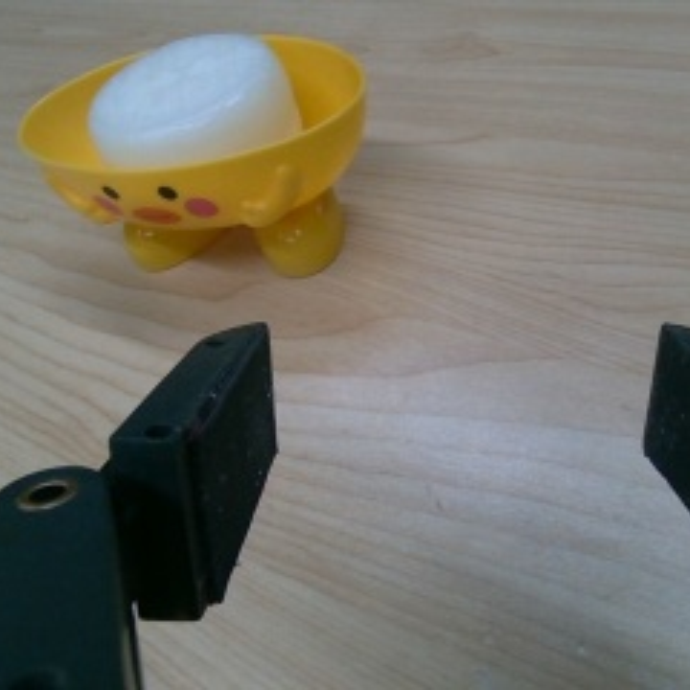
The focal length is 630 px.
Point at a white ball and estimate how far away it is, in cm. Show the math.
Pixel: (196, 104)
Opposite edges: (90, 131), (283, 74)
Apparent span = sqrt((283 - 90)^2 + (131 - 74)^2) = 201 px
True span ≈ 6.2 cm
Depth = focal length * true span / apparent span = 630 * 6.2 / 201 = 19.4 cm
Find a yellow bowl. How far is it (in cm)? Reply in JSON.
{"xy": [260, 188], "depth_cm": 18.3}
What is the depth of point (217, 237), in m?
0.242
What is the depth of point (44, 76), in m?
0.375
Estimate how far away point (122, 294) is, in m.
0.235
